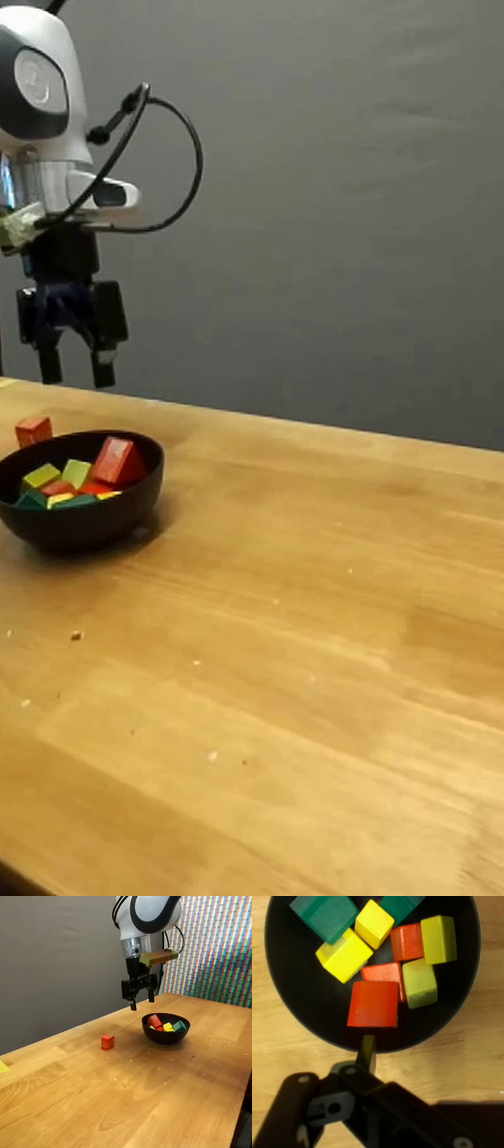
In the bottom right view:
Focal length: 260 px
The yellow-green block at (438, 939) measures 2.9 cm across.
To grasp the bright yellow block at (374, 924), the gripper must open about 3.0 cm.
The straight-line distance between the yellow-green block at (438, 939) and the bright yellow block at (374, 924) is 5.7 cm.
